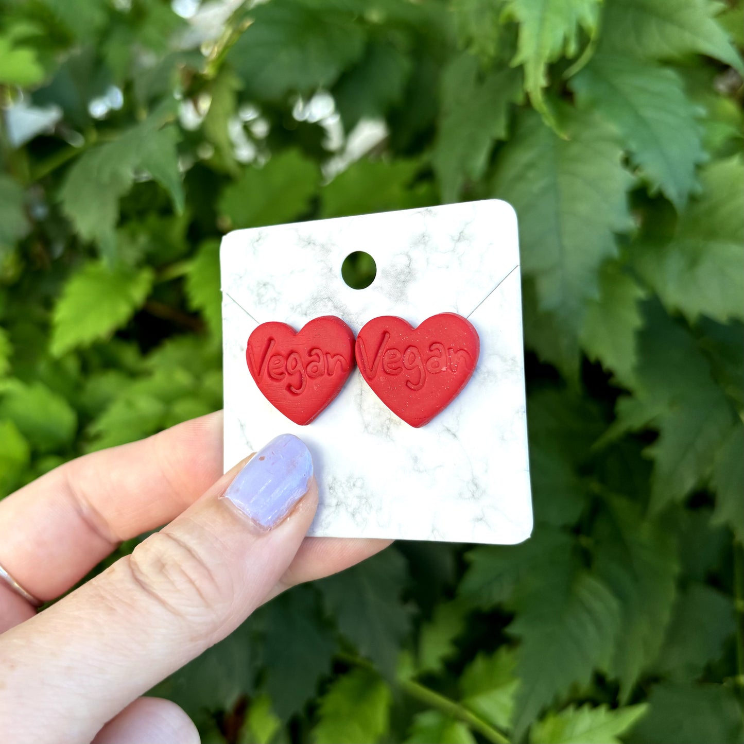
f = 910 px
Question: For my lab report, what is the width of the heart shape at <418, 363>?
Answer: 20 millimeters

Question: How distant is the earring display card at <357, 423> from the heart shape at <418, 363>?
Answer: 15 millimeters

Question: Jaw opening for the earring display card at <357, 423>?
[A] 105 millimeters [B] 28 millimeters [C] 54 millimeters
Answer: [C] 54 millimeters

